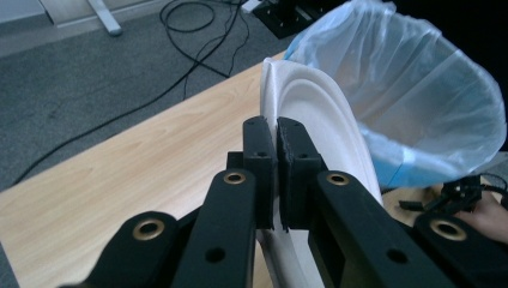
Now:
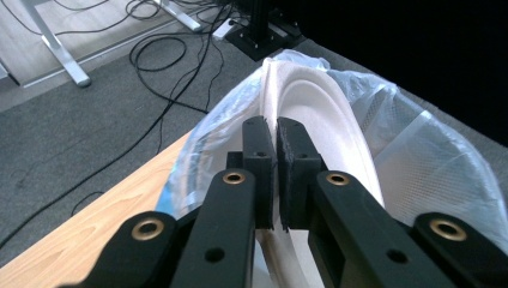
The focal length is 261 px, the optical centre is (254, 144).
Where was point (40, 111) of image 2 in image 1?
[72, 51]
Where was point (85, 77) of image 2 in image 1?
[117, 27]
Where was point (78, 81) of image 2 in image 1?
[110, 29]
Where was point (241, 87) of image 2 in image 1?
[334, 13]
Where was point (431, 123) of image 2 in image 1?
[459, 58]
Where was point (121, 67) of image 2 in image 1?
[151, 23]
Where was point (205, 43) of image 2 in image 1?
[233, 14]
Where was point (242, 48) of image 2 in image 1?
[268, 24]
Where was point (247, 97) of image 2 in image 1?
[338, 20]
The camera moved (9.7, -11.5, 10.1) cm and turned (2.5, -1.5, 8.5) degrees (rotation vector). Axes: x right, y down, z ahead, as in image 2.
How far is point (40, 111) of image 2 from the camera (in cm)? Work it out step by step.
Match in image 1: (72, 51)
Lens distortion: small
Without the rotation = (72, 51) rotated by (-2.5, 1.5, -8.5) degrees = (74, 92)
Shift in x = 74 - 40 = 34 px
Pixels from centre = 74 - 254 = -180 px
Depth = (focal length × move right - pixels from centre × move ahead) / shift = (261 × 9.7 - (-180) × 10.1) / 34 = (2531.7 - (-1818)) / 34 = 4349.7 / 34 = 127.9 cm
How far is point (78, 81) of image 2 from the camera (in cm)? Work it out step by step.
Match in image 1: (110, 29)
Lens distortion: small
Without the rotation = (110, 29) rotated by (-2.5, 1.5, -8.5) degrees = (107, 65)
Shift in x = 107 - 78 = 29 px
Pixels from centre = 107 - 254 = -147 px
Depth = (focal length × move right - pixels from centre × move ahead) / shift = (261 × 9.7 - (-147) × 10.1) / 29 = (2531.7 - (-1484.7)) / 29 = 4016.4 / 29 = 138.5 cm
